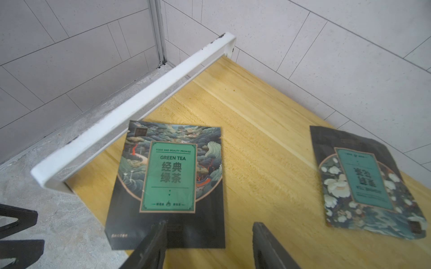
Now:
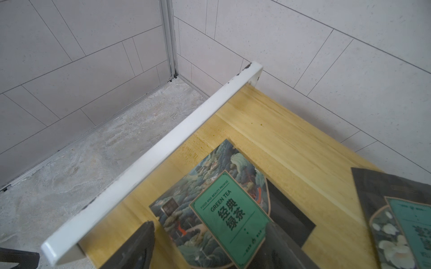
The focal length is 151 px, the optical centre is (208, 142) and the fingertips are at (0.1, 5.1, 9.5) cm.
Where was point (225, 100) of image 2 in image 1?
[199, 64]
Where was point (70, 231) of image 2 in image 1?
[56, 160]
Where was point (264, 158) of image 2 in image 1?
[234, 117]
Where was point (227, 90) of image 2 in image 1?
[200, 55]
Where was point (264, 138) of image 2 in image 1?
[236, 101]
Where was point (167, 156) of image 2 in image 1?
[144, 106]
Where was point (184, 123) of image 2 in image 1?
[159, 82]
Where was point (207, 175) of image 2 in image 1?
[181, 136]
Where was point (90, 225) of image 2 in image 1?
[73, 156]
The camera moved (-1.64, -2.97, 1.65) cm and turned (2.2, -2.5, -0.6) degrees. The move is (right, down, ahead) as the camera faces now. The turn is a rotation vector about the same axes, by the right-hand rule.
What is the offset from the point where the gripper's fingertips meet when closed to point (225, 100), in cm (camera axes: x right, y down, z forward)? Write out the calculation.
Same point in image 1: (199, 64)
Lens distortion: small, but non-square pixels can throw off triangulation
Depth ≈ 12.5 cm
Right of the camera ≈ 1.4 cm
Down from the camera ≈ -3.2 cm
Offset = (right, down, depth) - fingertips = (1.4, -3.2, 12.5) - (0.1, 5.1, 9.5) = (1.3, -8.3, 3.0) cm
Would the fingertips close on that exact spot? no
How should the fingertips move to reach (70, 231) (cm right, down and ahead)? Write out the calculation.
Same point in image 1: (56, 160)
Lens distortion: small
Corrected for the turn = (56, 160) rotated by (-2.2, 2.5, 0.6) degrees = (68, 164)
Shift in y = 164 - 231 = -67 px
Pixels from centre = 164 - 142 = 22 px
Depth = (focal length × move down - pixels from centre × move ahead) / shift = (151 × (-2.97) - 22 × 1.65) / (-67) = (-448.47 - 36.3) / (-67) = -484.77 / (-67) = 7.2 cm
Right of the camera ≈ -6.6 cm
Down from the camera ≈ 4.0 cm
Offset = (right, down, depth) - fingertips = (-6.6, 4.0, 7.2) - (0.1, 5.1, 9.5) = (-6.7, -1.1, -2.3) cm
Would the fingertips close on that exact spot? no
